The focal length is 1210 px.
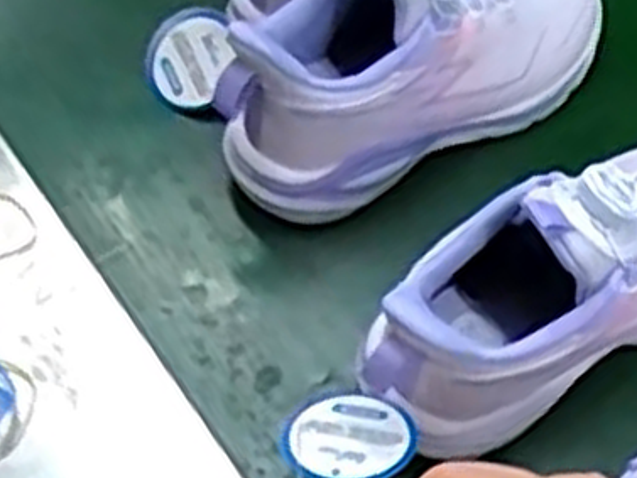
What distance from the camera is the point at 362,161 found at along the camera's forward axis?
53.6 cm

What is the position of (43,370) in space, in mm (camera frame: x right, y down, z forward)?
(-103, 50, 497)

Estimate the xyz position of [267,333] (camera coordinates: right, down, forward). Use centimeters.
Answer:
(-2.0, 4.0, 53.8)

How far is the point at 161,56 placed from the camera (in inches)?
23.58

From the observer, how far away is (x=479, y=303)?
1.640ft

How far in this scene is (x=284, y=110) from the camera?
0.515 metres

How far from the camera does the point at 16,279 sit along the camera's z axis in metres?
0.511

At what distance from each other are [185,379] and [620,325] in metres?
0.181

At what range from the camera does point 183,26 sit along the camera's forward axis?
0.595m

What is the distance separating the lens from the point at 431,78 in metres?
0.527

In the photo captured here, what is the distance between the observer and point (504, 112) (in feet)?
1.893

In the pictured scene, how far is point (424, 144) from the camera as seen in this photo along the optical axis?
1.811 ft

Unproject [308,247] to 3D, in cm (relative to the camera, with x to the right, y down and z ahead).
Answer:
(-0.4, 0.4, 57.3)
